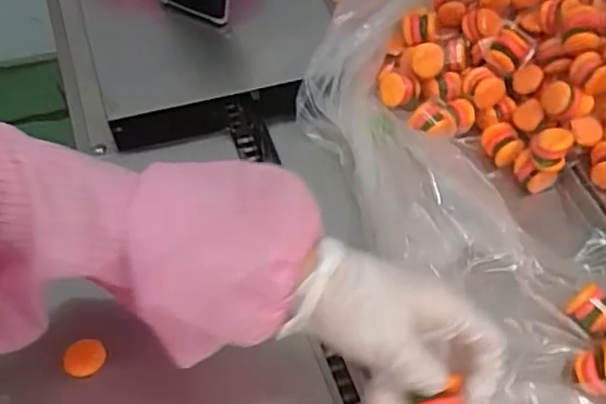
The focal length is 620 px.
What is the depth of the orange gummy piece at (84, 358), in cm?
43.4
